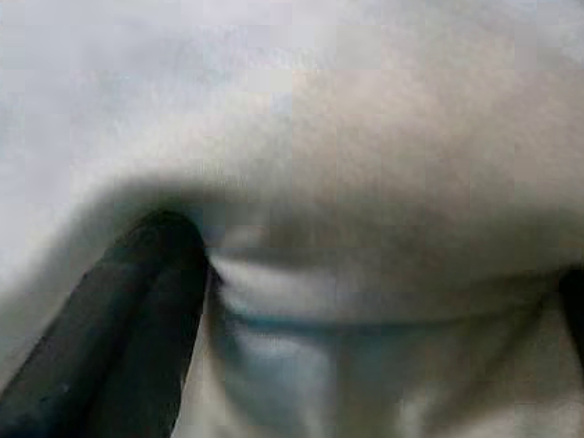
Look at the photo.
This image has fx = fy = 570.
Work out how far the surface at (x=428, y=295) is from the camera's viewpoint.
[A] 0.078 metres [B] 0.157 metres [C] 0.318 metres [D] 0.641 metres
A
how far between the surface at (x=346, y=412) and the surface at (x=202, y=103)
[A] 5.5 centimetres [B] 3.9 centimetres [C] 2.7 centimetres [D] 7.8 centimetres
A
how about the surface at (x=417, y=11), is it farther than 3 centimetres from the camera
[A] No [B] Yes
B
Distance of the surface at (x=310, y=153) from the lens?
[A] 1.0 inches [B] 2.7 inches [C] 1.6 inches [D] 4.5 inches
B
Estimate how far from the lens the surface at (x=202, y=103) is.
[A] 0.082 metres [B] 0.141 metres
A
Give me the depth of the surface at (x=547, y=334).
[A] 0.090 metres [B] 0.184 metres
A
